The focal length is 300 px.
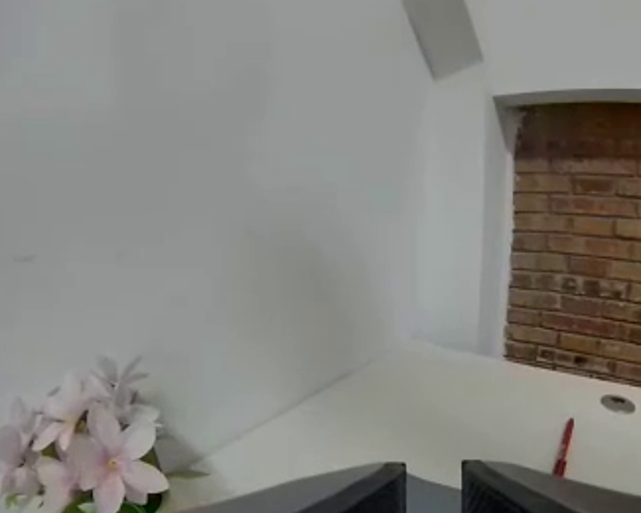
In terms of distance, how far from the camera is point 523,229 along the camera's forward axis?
777 mm

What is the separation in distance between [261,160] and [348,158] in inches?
7.47

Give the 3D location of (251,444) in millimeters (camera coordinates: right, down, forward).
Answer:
(-124, 281, 424)

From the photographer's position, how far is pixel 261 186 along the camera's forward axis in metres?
0.486

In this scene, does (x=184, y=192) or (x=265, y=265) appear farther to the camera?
(x=265, y=265)

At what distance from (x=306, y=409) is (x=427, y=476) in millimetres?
258

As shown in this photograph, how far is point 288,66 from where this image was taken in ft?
1.645

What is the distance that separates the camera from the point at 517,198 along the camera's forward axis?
791mm

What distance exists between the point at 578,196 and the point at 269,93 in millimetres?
827

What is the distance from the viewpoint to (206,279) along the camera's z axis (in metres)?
0.433

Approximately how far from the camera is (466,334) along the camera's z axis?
730 mm

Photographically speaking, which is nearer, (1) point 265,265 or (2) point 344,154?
(1) point 265,265

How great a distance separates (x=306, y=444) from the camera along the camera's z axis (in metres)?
0.406

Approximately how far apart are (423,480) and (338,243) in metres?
0.434

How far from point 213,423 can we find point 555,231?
0.957 meters

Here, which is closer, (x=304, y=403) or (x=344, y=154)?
(x=304, y=403)

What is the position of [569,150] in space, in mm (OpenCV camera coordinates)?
(690, -353, 659)

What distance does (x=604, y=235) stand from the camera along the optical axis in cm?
58.3

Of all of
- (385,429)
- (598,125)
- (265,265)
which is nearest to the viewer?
(385,429)

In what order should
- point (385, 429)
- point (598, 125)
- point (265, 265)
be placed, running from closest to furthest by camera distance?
point (385, 429), point (265, 265), point (598, 125)

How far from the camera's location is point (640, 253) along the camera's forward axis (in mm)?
501

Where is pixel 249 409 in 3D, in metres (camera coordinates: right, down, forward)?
(-0.127, 0.239, 0.463)

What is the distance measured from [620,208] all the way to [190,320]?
102.1 cm
